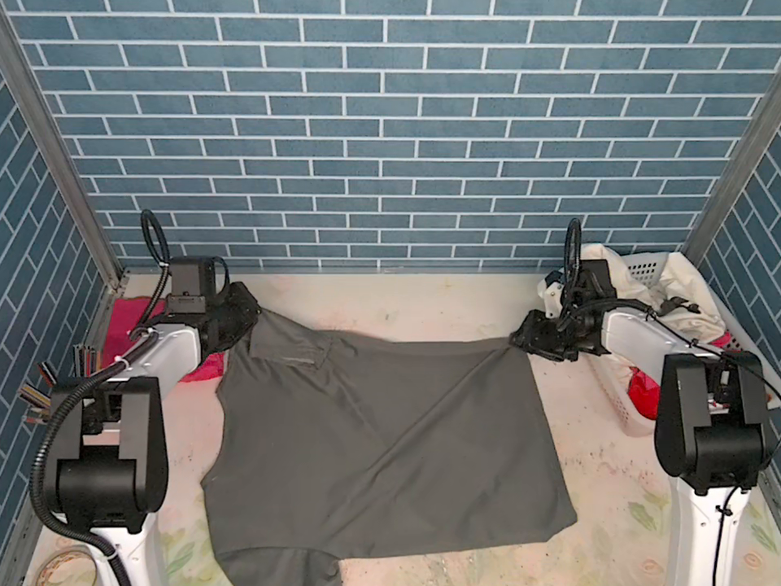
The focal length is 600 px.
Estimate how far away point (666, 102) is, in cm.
98.5
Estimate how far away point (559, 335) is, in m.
0.934
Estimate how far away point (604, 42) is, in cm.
91.0
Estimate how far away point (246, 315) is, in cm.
91.7
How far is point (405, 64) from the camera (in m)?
0.933
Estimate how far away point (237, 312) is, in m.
0.909
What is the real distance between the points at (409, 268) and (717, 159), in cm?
60.1
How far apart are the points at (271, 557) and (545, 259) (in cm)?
79.6
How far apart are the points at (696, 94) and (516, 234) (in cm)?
38.5
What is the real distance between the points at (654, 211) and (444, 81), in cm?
51.0
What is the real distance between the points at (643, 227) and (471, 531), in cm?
70.8
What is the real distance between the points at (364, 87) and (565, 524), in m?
0.743
